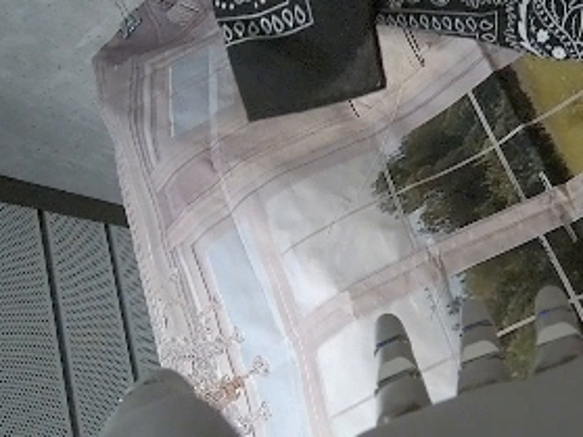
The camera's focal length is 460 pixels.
### Distance from the surface at [283, 385] to the surface at [124, 260]?
(A) 127 cm (B) 180 cm (C) 256 cm
A

### What distance separates the surface at [283, 385] from the camera?
(A) 58 cm (B) 33 cm
A

### Tell me the distance from the viewpoint to the surface at [88, 283].
(A) 334 cm (B) 160 cm
B

### Depth of the surface at [322, 419] from the viewer?
(A) 30 cm (B) 51 cm
B

### In this photo, does the surface at [124, 260] lie less than 400 cm from the point the shot was taken from?
(A) No (B) Yes
B

### whats closer to the camera the surface at [450, 352] or the surface at [356, 155]
(A) the surface at [356, 155] (B) the surface at [450, 352]
B

### What distance separates the surface at [406, 132] from the camera?
(A) 281 cm (B) 128 cm (C) 58 cm (D) 617 cm
C

